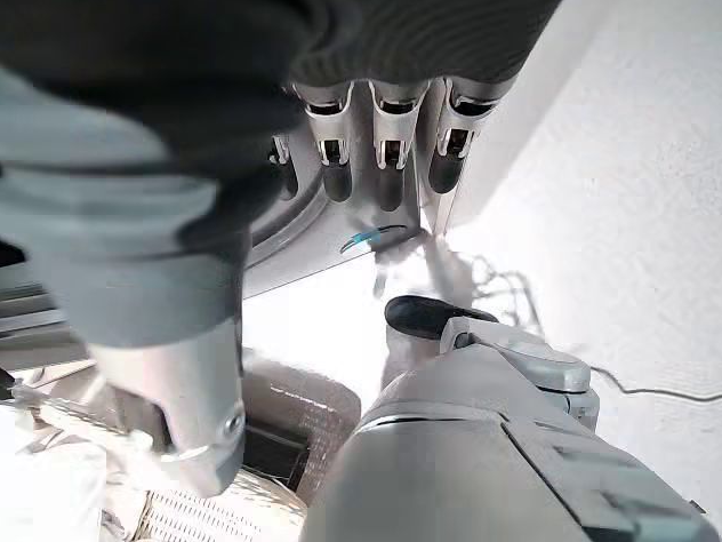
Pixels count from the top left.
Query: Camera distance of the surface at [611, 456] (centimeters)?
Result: 9.8cm
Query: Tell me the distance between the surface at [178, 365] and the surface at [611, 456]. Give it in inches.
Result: 4.4in
